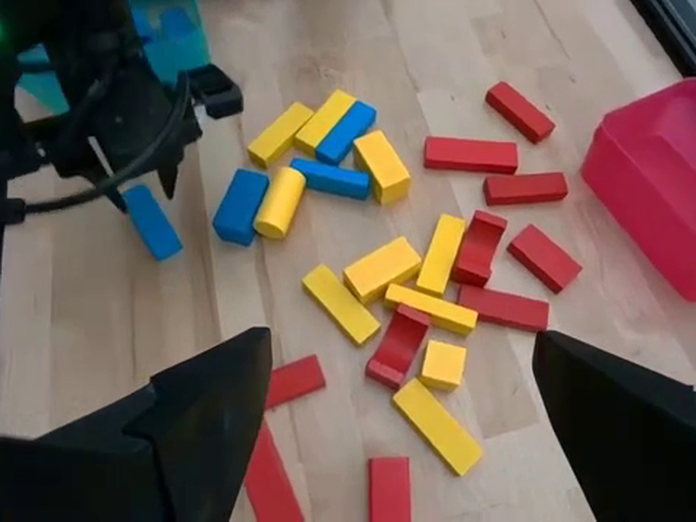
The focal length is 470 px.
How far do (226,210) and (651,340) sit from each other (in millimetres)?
385

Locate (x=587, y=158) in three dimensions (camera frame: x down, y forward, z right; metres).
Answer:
(-0.097, 0.440, 0.229)

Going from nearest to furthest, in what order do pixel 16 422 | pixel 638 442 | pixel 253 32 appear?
pixel 638 442 < pixel 16 422 < pixel 253 32

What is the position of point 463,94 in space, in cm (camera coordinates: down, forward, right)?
(-18.0, 50.6, 12.5)

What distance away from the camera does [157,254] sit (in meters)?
0.42

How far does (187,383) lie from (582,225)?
44.3 centimetres

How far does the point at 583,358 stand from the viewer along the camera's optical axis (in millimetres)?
87

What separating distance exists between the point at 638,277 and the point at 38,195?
57.1 cm

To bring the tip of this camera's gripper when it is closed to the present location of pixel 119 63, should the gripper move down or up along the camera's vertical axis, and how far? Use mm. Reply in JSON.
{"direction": "up", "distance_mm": 148}

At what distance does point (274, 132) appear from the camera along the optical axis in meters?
0.47

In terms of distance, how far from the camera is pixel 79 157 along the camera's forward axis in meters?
0.34

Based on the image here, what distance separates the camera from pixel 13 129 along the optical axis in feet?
1.01

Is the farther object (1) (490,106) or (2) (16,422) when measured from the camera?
(1) (490,106)

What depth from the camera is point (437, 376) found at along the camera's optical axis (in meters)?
0.35

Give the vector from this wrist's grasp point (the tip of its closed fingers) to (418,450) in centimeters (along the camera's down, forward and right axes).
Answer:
(12.7, 25.1, 4.1)

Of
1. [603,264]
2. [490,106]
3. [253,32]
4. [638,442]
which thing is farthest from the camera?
[253,32]

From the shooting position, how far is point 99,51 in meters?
0.30

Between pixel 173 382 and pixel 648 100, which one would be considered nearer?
pixel 173 382

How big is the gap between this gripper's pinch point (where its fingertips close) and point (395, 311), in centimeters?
28.5

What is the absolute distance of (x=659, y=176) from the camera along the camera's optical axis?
45.8 centimetres

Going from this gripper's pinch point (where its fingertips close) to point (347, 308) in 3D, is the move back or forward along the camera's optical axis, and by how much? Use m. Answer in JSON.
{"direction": "forward", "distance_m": 0.285}

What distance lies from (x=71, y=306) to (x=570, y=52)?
581mm

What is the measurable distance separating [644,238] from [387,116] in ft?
0.90

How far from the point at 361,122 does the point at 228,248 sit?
0.18 metres

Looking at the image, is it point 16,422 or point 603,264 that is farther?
point 603,264

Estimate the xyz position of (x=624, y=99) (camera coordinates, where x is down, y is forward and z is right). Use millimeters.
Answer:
(-176, 500, 302)

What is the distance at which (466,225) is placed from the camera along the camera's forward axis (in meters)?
0.44
